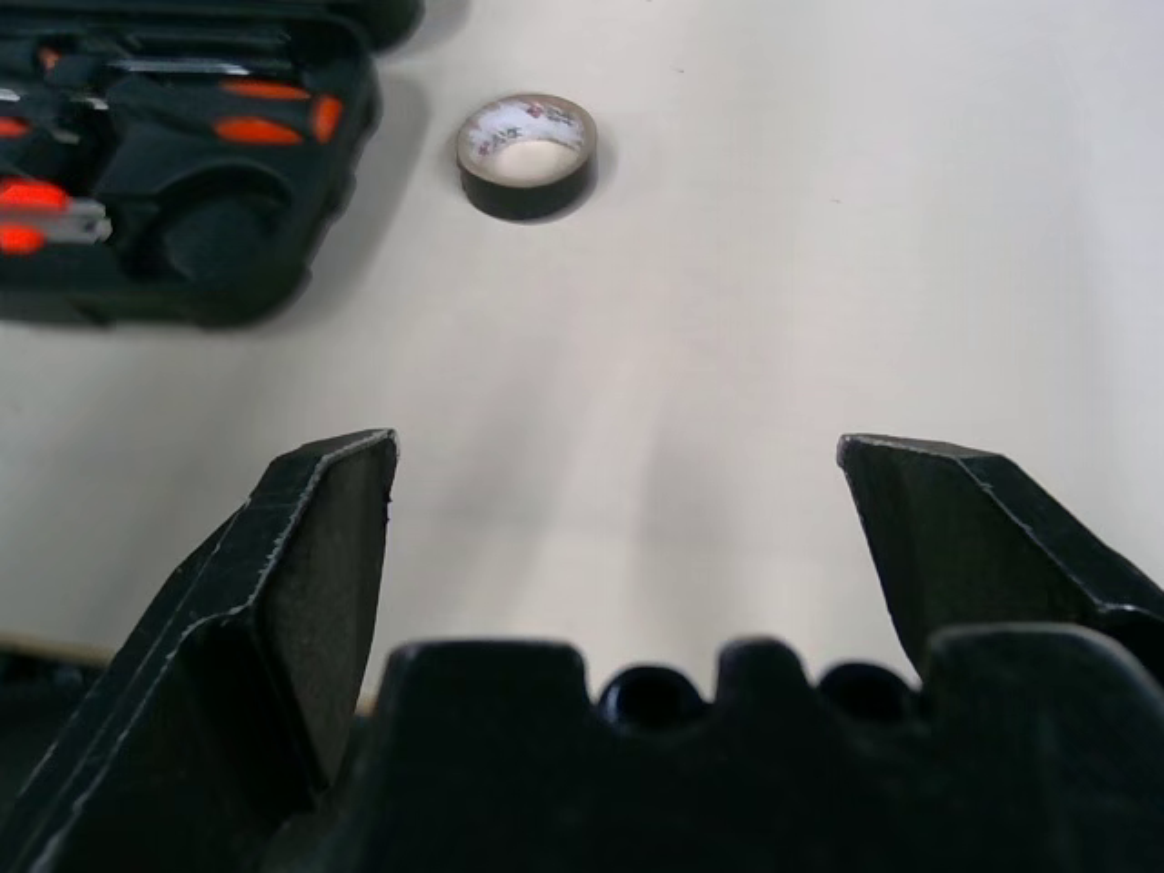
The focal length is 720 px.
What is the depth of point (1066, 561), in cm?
6.3
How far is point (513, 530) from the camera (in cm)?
20.5
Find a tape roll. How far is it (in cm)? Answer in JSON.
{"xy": [528, 146], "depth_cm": 26.0}
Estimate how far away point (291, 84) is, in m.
0.269
